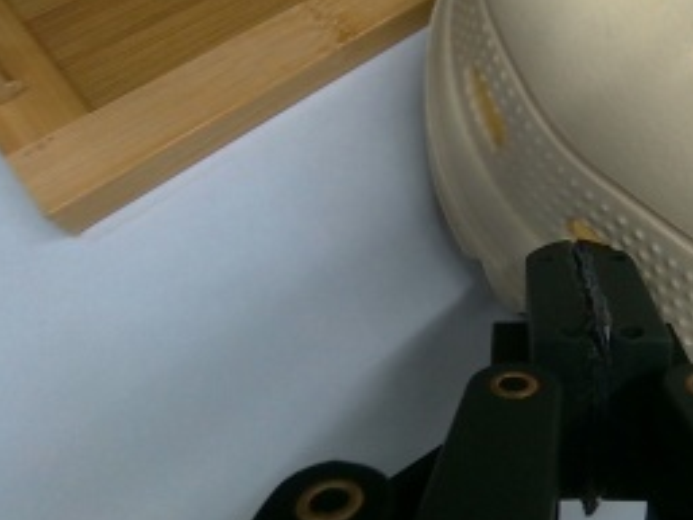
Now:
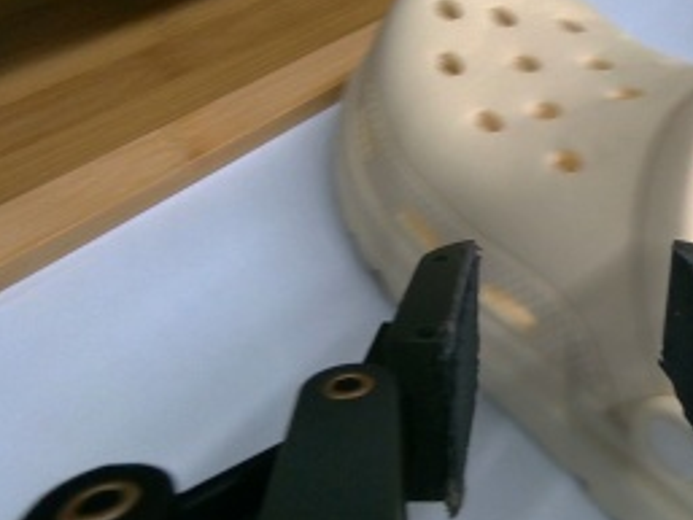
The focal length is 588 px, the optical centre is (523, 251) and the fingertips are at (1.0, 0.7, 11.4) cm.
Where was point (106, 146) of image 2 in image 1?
[240, 26]
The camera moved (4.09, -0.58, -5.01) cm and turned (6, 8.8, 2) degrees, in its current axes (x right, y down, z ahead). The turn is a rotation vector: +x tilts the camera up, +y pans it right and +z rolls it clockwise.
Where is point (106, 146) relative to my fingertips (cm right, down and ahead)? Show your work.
In image 1: (240, 26)
Lens distortion: small
Without the rotation = (240, 26) rotated by (-6, -8.8, -2) degrees = (124, 89)
Parallax in y = 89 - 146 = -57 px
Pixels from centre = 89 - 251 = -162 px
Depth = (focal length · move down - pixels from centre · move ahead) / parallax = (588 · (-0.58) - (-162) · (-5.01)) / (-57) = (-341.04 - 811.62) / (-57) = -1152.66 / (-57) = 20.2 cm
Right of the camera ≈ -14.5 cm
Down from the camera ≈ -3.6 cm
From the fingertips = (right, down, depth) - fingertips = (-14.5, -3.6, 20.2) - (1.0, 0.7, 11.4) = (-15.5, -4.3, 8.8) cm
Is that point where the fingertips would close? no
